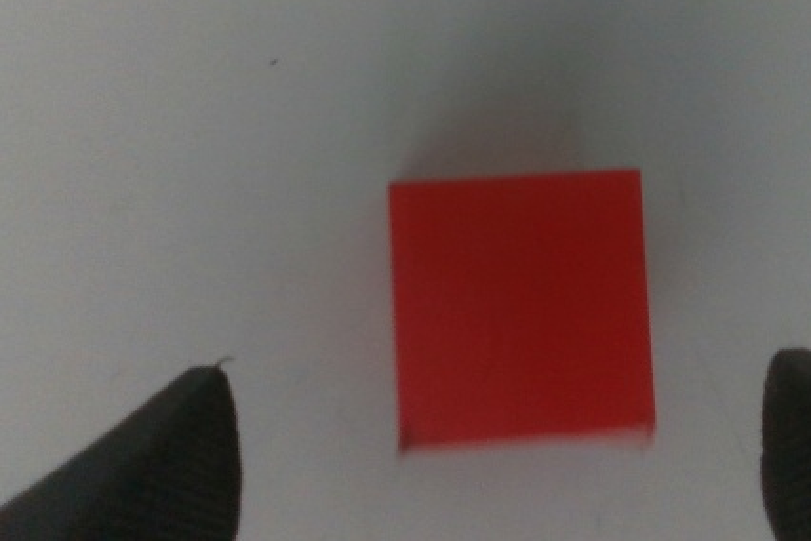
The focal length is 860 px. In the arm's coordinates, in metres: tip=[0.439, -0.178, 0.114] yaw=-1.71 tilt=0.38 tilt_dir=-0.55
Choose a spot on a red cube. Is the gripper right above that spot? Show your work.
Red cube: at (520, 246)
Where the gripper would land: (459, 363)
Gap right in the image ≈ 0.012 m
Gap up in the image ≈ 0.021 m
Image right, in the arm's axes = (cos(yaw), sin(yaw)) = (cos(-1.71), sin(-1.71)) = (-0.139, -0.990)
Image up, in the arm's axes = (-sin(yaw), cos(yaw)) = (0.990, -0.139)
Move = gap right * image right + gap up * image up = 0.012 * (-0.139, -0.990) + 0.021 * (0.990, -0.139) = (0.019, -0.015) m
New position = tip + move = (0.439, -0.178) + (0.019, -0.015) = (0.458, -0.193) m
Length of the move = sqrt(0.019^2 + (-0.015)^2) = 0.024 m
Lined up (within 0.02 m)? 0.024 >= 0.02, so no
